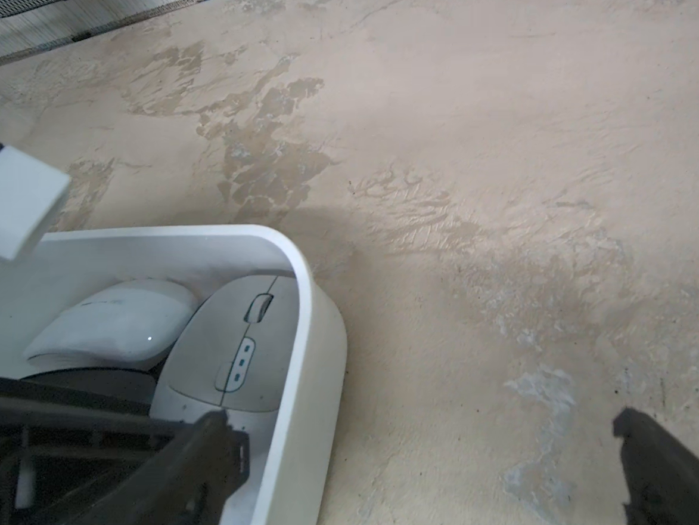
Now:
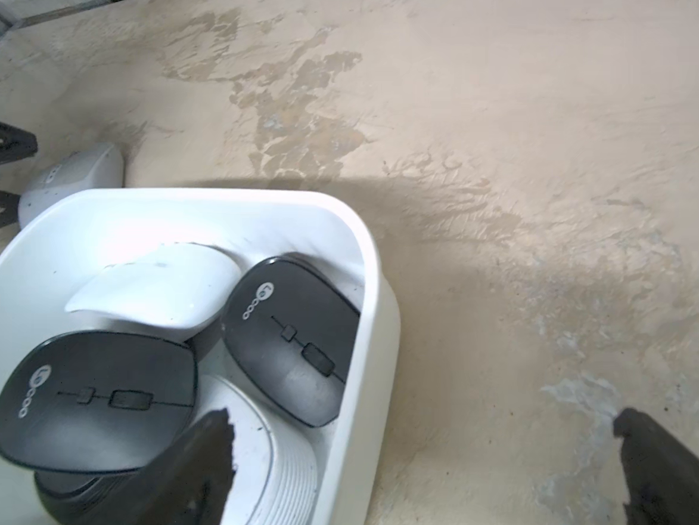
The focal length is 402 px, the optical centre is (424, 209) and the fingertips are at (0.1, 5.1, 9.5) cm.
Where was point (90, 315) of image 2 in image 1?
[51, 357]
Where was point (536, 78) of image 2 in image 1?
[487, 93]
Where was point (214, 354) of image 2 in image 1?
[173, 378]
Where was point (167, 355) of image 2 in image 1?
[129, 383]
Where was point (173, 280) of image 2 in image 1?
[129, 314]
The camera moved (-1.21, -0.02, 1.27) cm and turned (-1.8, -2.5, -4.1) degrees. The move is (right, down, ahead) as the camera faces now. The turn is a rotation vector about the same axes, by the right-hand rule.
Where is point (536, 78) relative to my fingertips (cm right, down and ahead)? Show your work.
Same point in image 1: (487, 93)
Lens distortion: small
With the camera's turn undone = (487, 93) rotated by (1.8, 2.5, 4.1) degrees = (515, 84)
Disparity in x = 515 - 536 = -21 px
Pixels from centre = 515 - 424 = 91 px
Depth = (focal length * move right - pixels from centre * move ahead) / disparity = (402 * (-1.21) - 91 * 1.27) / (-21) = (-486.42 - 115.57) / (-21) = -601.99 / (-21) = 28.7 cm
Right of the camera ~ 8.0 cm
Down from the camera ~ -8.7 cm
Offset = (right, down, depth) - fingertips = (8.0, -8.7, 28.7) - (0.1, 5.1, 9.5) = (7.9, -13.8, 19.2) cm
Would the fingertips close on that exact spot? no
